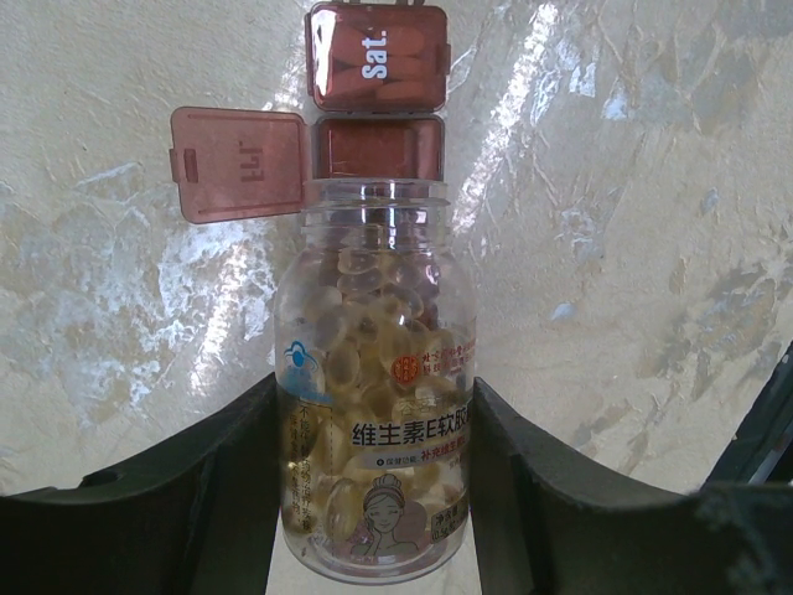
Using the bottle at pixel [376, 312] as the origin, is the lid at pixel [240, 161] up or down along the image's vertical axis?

Up.

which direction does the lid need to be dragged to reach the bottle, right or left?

Right.

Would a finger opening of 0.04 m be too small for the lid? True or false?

False.

